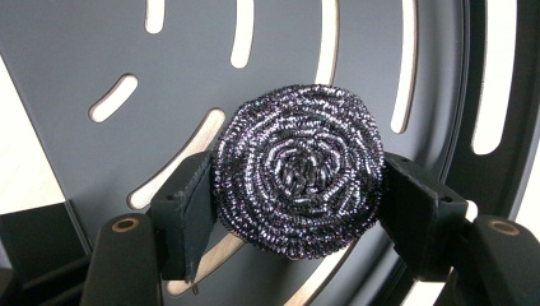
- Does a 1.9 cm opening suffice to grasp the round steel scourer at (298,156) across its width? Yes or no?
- No
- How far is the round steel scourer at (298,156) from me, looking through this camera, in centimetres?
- 7.2 cm, roughly.
